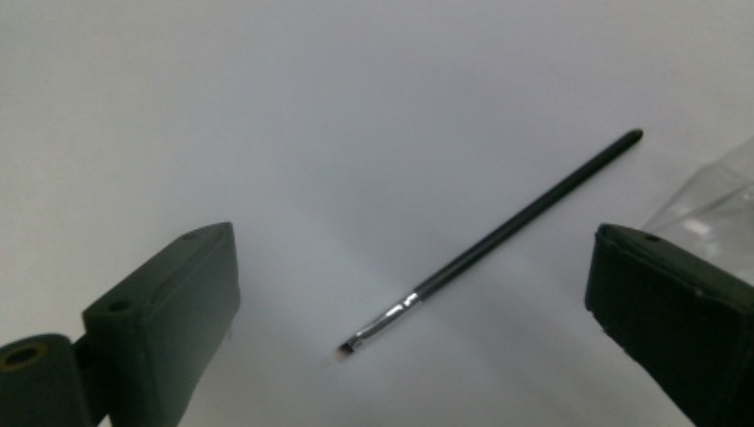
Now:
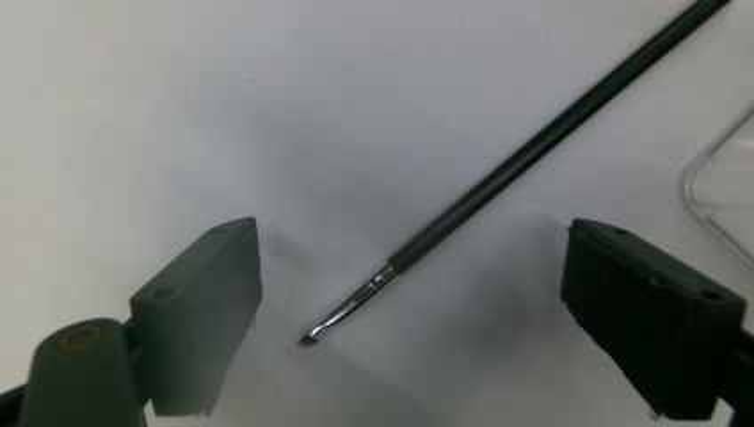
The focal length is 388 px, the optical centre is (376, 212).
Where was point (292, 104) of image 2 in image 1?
[358, 178]
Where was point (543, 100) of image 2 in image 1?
[526, 187]
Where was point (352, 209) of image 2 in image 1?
[392, 249]
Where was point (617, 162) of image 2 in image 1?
[582, 231]
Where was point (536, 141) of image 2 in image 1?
[523, 212]
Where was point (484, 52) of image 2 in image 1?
[486, 157]
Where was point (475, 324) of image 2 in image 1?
[482, 347]
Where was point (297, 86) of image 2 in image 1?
[363, 168]
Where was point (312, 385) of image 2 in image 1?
[343, 392]
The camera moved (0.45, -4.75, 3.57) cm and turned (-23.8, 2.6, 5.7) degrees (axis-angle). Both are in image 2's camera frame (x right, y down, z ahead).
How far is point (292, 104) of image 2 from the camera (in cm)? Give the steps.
Same point in image 1: (358, 178)
Lens distortion: small
Corrected for the turn = (358, 178) rotated by (23.8, -2.6, -5.7) degrees = (324, 2)
Disparity in y = 2 - 104 = -102 px
Pixels from centre = 2 - 212 = -210 px
Depth = (focal length * move down - pixels from centre * move ahead) / disparity = (388 * (-4.75) - (-210) * 3.57) / (-102) = (-1843 - (-749.7)) / (-102) = -1093.3 / (-102) = 10.7 cm
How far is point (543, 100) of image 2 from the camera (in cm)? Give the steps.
Same point in image 1: (526, 187)
Lens distortion: small
Corrected for the turn = (526, 187) rotated by (23.8, -2.6, -5.7) degrees = (512, -4)
Disparity in y = -4 - 100 = -104 px
Pixels from centre = -4 - 212 = -216 px
Depth = (focal length * move down - pixels from centre * move ahead) / disparity = (388 * (-4.75) - (-216) * 3.57) / (-104) = (-1843 - (-771.12)) / (-104) = -1071.88 / (-104) = 10.3 cm
